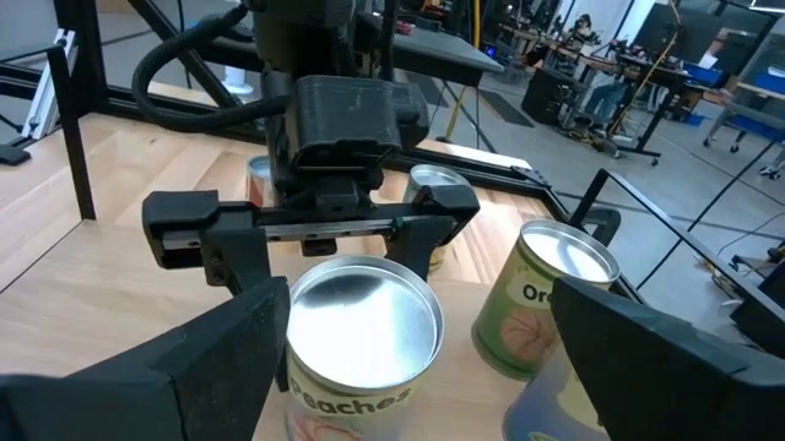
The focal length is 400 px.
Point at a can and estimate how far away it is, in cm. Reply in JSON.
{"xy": [557, 251], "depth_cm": 26.4}
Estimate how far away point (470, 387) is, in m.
0.277
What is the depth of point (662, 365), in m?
0.070
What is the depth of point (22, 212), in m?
0.369
